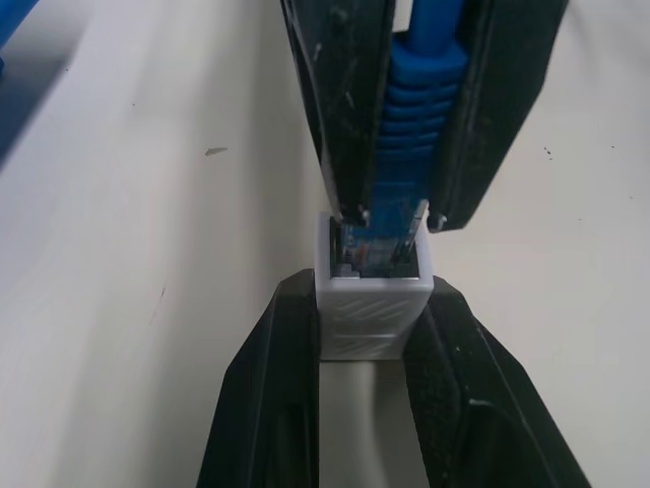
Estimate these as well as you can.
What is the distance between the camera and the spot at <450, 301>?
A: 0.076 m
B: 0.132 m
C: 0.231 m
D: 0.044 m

A

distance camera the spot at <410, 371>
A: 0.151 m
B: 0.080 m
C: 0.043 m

B

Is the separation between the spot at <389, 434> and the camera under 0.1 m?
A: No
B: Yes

B

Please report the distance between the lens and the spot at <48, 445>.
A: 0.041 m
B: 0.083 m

B

